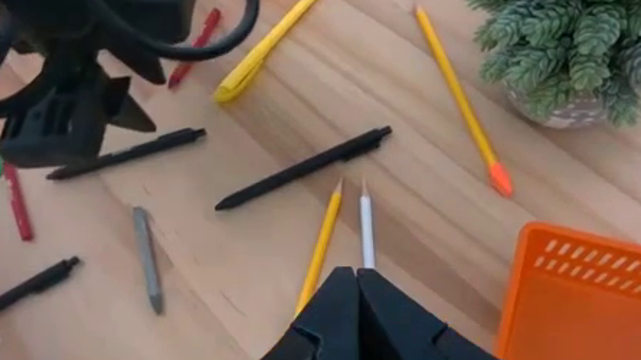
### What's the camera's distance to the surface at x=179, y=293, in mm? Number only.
338

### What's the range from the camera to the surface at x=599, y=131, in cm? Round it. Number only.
33

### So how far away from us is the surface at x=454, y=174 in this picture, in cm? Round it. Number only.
34

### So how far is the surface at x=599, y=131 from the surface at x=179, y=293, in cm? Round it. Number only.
32

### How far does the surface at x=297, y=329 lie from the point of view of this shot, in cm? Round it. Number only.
7

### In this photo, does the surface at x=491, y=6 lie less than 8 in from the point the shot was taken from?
No.

